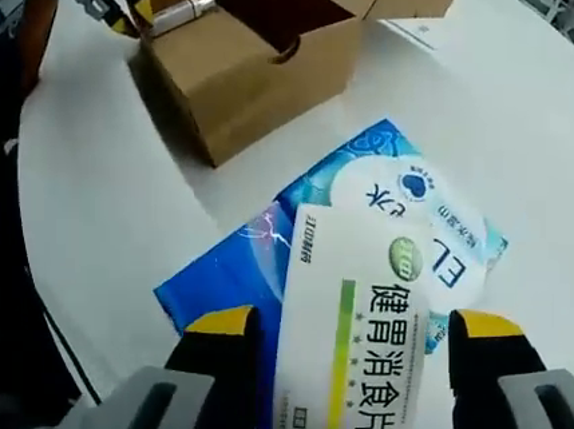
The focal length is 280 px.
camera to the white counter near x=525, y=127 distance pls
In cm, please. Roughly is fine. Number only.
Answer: 25
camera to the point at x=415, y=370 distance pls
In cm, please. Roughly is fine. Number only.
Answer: 10
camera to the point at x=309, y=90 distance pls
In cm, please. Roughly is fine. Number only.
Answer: 23
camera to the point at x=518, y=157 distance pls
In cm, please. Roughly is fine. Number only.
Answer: 24
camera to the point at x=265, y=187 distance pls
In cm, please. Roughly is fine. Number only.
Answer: 24
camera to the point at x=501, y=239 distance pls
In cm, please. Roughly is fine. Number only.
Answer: 16
